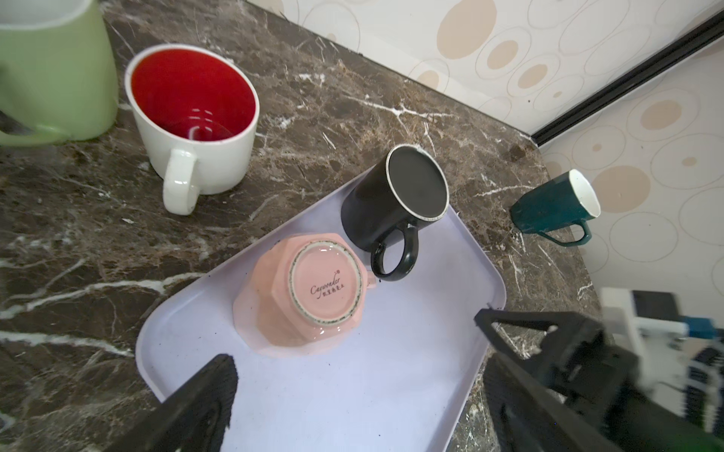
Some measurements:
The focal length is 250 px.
If the green mug near (59, 79) started tipping sideways toward the black mug near (398, 198), which side of the green mug near (59, 79), left or right as the camera sees it, would need a brace?
A. right
B. left
A. right
Which direction, right or left, in the camera's frame, would you tell someone to slide the green mug near (59, 79) so it sits level with the gripper side to side?
A. left
B. right
B. right
Someone ordered these by distance from the lens, farthest first: the pink mug near (300, 300), then the handle near (398, 274). Is that correct or wrong?
A. wrong
B. correct
A. wrong
A gripper starting at the camera moves straight at a fixed speed. Which of the black mug near (398, 198) or the pink mug near (300, 300) takes more time to reach?
A. the pink mug
B. the black mug
B. the black mug
If the handle near (398, 274) were moved to the opposite side of the gripper, would it then be to the left of the gripper from the camera's view?
A. yes
B. no
A. yes
If the gripper moved sideways into the handle near (398, 274), which side of the gripper, left or right, would lead into the contact, as the camera sees it?
A. right
B. left
A. right
